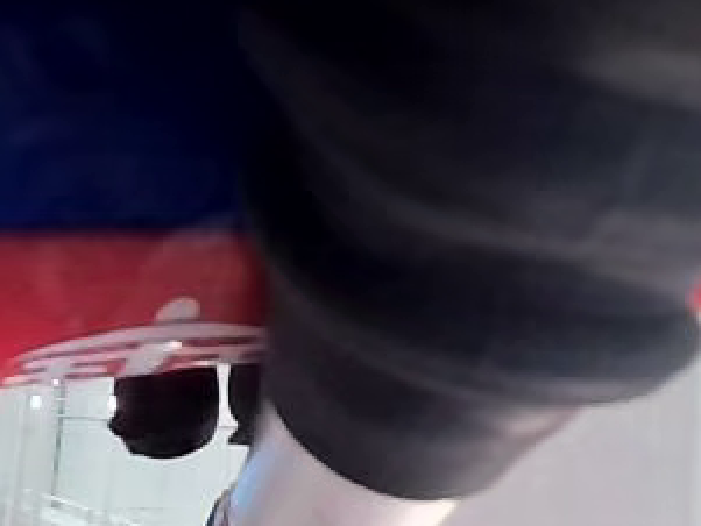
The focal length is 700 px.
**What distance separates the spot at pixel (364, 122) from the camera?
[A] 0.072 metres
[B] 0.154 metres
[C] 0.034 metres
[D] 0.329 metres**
A

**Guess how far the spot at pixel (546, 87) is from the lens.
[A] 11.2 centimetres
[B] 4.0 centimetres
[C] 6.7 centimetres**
C

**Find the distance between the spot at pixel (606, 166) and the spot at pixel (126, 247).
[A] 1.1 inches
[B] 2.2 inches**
B

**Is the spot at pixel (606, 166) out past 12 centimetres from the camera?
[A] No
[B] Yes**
A

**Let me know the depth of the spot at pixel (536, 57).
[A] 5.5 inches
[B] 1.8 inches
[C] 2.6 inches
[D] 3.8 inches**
C

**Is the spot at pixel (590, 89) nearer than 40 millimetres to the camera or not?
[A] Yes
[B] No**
B

